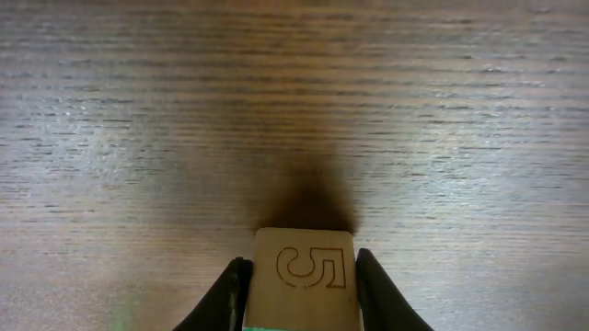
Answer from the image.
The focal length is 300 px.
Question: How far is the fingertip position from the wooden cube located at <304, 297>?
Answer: 1.8 cm

